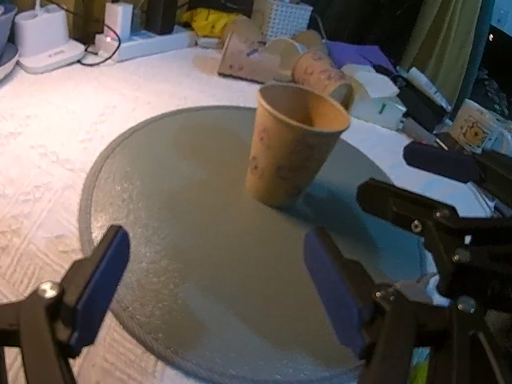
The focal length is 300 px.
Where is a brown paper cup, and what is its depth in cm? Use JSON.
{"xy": [283, 155], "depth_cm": 20.6}
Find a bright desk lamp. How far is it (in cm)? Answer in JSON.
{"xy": [46, 47], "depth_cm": 38.6}
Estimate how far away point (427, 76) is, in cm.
92.3
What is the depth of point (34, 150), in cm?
24.2
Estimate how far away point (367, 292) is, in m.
0.073
